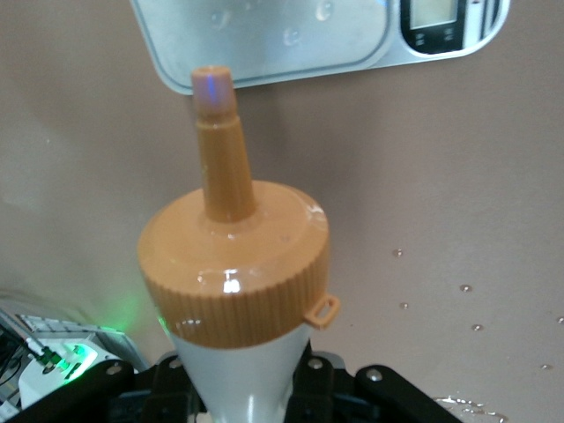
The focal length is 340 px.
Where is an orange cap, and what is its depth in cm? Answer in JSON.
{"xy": [233, 256], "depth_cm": 7.6}
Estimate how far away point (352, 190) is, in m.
0.275
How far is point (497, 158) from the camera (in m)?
0.232
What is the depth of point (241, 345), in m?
0.079
